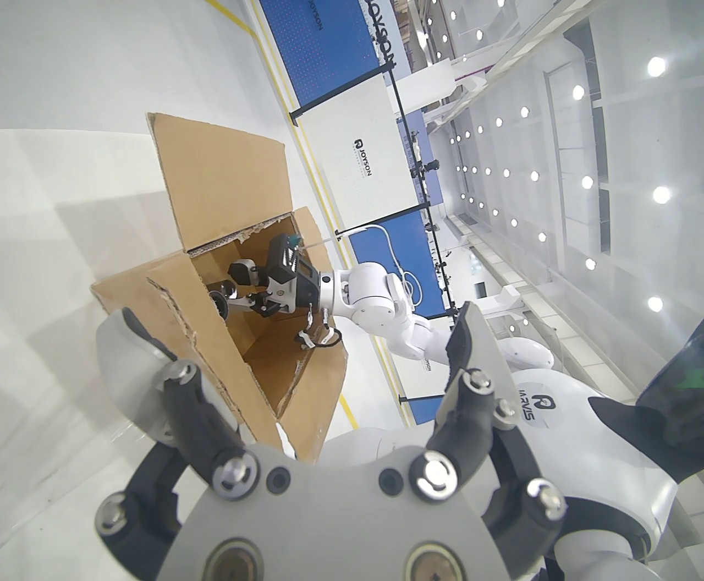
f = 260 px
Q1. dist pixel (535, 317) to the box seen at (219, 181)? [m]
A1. About 7.260 m.

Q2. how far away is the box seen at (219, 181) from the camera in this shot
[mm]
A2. About 297 mm.

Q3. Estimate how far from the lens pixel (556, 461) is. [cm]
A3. About 33.9 cm.

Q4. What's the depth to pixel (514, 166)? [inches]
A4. About 230.9 in.

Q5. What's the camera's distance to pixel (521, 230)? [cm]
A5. About 625.5 cm.

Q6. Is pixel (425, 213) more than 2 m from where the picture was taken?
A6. Yes.

